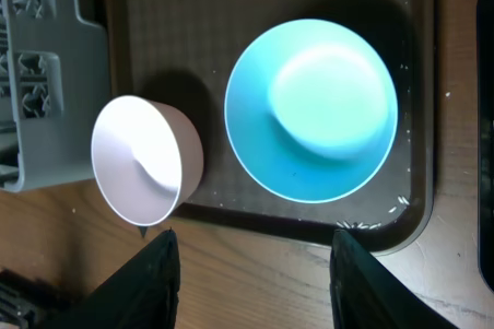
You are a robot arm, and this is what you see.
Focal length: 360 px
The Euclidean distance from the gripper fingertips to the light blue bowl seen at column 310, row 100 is 189 mm.
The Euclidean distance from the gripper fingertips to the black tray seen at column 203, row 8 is 269 mm.
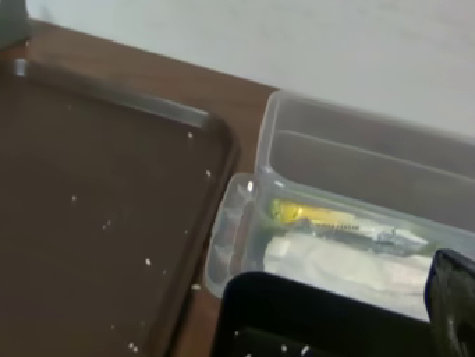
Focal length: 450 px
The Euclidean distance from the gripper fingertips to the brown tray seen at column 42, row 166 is 313 mm.
